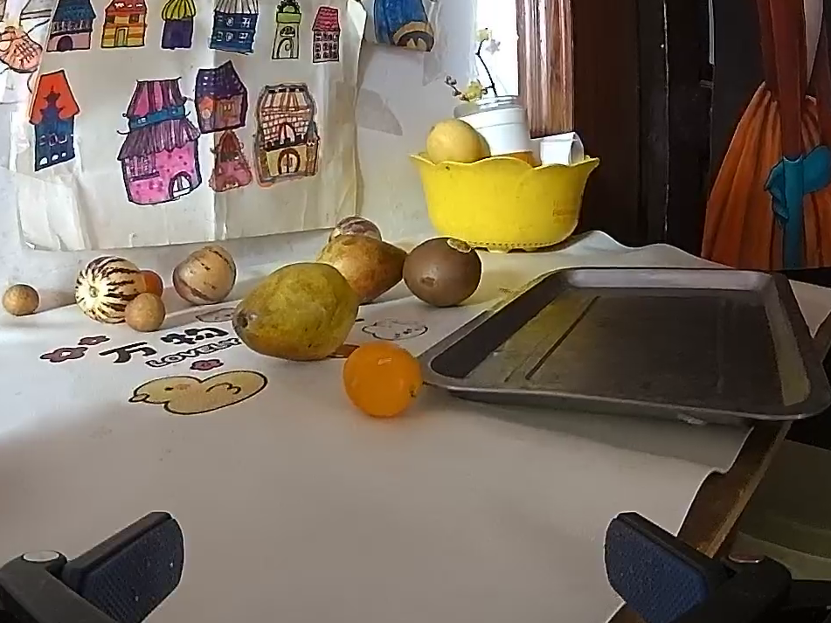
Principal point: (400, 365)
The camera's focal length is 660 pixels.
(1) What translation vector, in inches, points from the camera to the striped melon? Axes: x right, y up, z backward.
Solution: (-7.9, 2.1, -16.8)
